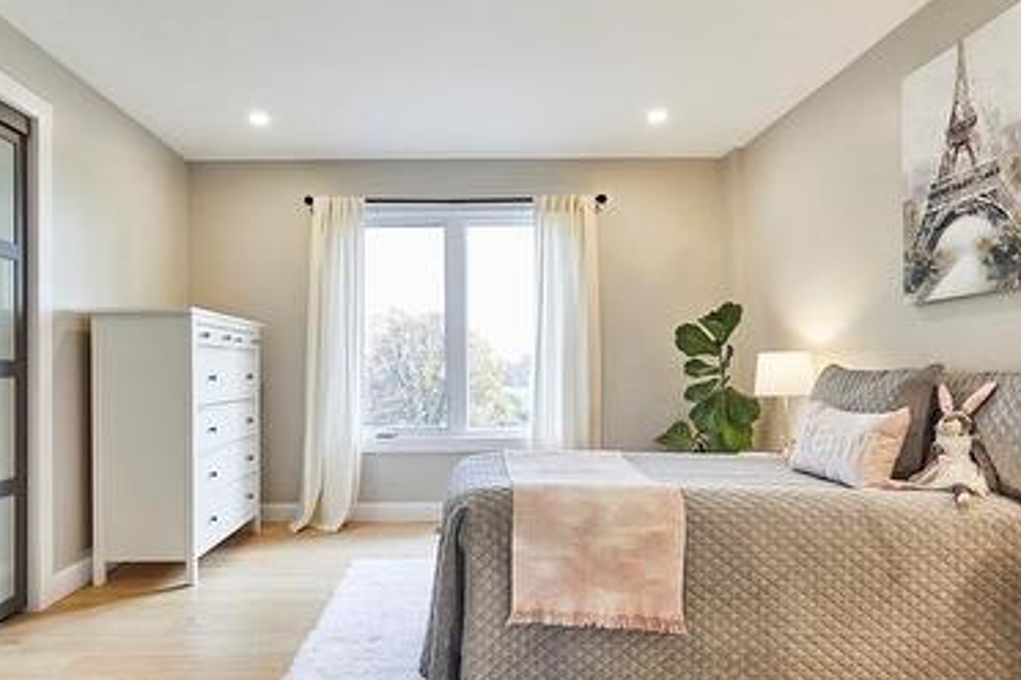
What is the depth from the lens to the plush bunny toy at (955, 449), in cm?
221.3
